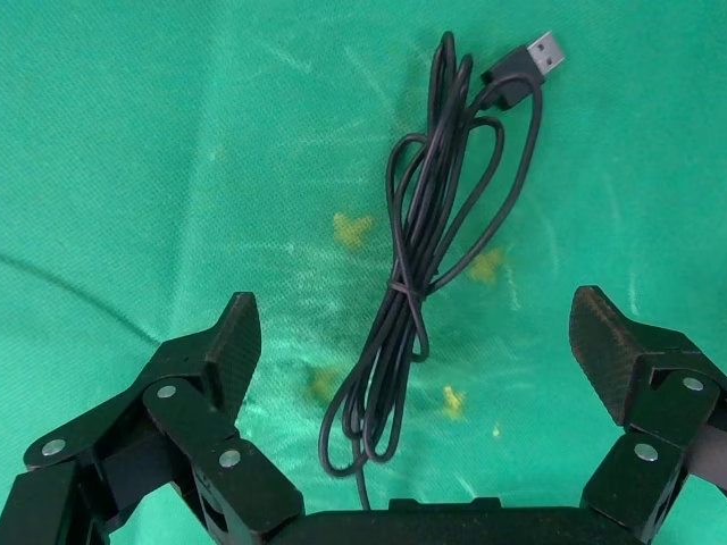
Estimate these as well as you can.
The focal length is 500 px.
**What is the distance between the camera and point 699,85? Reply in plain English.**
Depth: 19.8 centimetres.

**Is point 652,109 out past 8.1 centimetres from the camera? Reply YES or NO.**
YES

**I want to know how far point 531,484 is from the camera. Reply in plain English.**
Somewhere near 22.3 centimetres.

